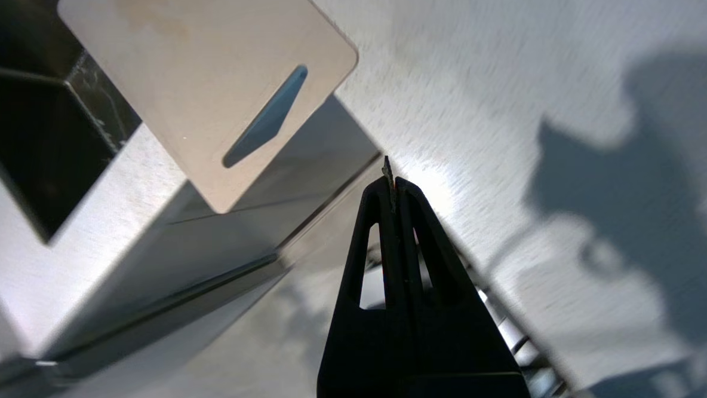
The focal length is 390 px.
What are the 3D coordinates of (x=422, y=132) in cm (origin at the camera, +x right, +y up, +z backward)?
(6.8, 6.6, -38.3)

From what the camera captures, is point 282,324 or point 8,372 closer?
point 8,372

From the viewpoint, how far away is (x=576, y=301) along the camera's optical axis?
0.346 metres

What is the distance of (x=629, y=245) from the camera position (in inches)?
12.85

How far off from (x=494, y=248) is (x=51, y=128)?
92.5cm

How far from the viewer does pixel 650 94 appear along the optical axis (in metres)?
0.312

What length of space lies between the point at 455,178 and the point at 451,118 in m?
0.058

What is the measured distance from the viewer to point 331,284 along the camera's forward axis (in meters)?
1.392

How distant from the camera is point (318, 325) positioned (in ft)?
4.647

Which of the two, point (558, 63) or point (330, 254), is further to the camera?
point (330, 254)

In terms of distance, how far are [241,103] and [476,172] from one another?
10.79 inches

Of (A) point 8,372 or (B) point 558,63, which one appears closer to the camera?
(B) point 558,63

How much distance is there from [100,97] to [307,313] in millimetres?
954

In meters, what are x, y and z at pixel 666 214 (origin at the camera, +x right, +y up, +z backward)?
(0.261, -0.013, -0.314)

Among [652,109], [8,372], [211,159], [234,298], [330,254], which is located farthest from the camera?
[330,254]

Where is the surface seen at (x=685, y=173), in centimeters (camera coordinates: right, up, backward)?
(27.1, 2.1, -30.8)

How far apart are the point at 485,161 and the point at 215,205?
317mm

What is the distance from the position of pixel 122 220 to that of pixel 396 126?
400 mm

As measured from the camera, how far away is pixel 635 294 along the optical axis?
0.328 meters

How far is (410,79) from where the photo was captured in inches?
15.05

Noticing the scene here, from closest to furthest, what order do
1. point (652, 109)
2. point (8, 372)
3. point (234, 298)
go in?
point (652, 109), point (8, 372), point (234, 298)

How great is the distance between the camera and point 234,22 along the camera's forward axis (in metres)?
0.442

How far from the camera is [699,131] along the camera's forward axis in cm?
30.2
